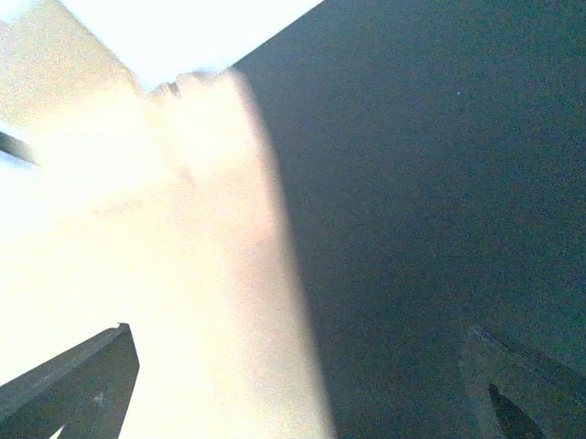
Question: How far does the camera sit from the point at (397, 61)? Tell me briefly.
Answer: The depth at the point at (397, 61) is 36.4 cm.

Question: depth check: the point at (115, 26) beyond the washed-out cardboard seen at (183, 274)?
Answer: yes

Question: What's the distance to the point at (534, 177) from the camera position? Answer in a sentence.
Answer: From the look of it, the point at (534, 177) is 24.2 cm from the camera.

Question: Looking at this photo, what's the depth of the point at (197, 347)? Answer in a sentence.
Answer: The estimated depth of the point at (197, 347) from the camera is 38.6 cm.

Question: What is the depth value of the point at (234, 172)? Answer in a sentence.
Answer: The point at (234, 172) has a depth from the camera of 46.7 cm.

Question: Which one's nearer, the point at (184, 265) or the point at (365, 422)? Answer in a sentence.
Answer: Of the point at (184, 265) and the point at (365, 422), the lower depth value goes to the point at (365, 422).

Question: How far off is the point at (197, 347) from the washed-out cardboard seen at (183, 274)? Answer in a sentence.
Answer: The distance from the washed-out cardboard seen at (183, 274) to the point at (197, 347) is 10.0 cm.

